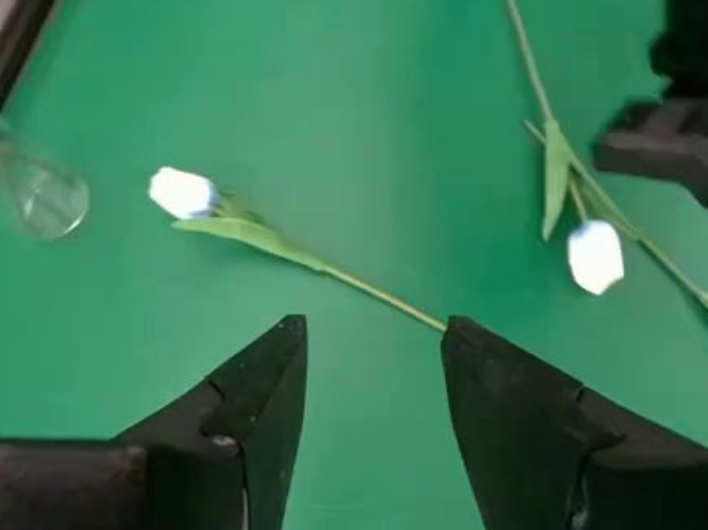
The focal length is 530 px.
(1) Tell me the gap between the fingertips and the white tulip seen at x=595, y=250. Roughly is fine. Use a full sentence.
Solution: The distance from the fingertips to the white tulip seen at x=595, y=250 is 32 centimeters.
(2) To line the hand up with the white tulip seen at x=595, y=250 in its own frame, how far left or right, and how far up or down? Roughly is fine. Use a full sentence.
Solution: The alignment correction needed for the white tulip seen at x=595, y=250 in gripper coordinates is 19 centimeters to the right and 7 centimeters down.
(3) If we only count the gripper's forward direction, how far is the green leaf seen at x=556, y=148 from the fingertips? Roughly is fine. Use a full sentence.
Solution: In the pointing direction, the distance still to close between the jaws and the green leaf seen at x=556, y=148 is 32 centimeters.
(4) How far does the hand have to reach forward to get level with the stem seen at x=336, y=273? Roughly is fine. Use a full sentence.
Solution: To be level with the stem seen at x=336, y=273, the gripper must still advance 26 centimeters.
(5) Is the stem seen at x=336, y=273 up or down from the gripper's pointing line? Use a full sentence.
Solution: In the gripper's frame, pointing straight at the stem seen at x=336, y=273 requires the gripper to move down.
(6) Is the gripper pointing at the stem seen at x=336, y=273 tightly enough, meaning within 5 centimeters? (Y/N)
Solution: N.
